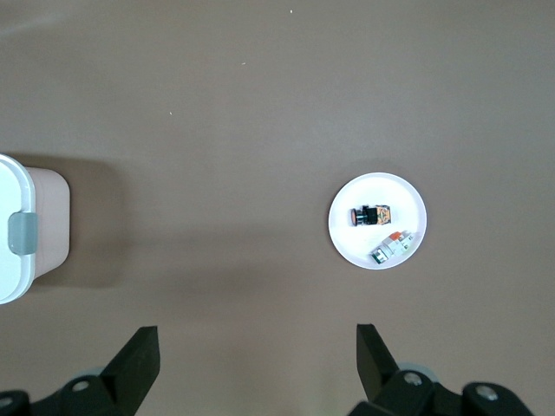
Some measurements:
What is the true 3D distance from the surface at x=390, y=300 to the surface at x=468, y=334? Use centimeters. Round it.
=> 17cm
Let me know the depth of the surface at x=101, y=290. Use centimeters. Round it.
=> 68cm
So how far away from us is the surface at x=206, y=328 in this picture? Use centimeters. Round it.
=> 68cm
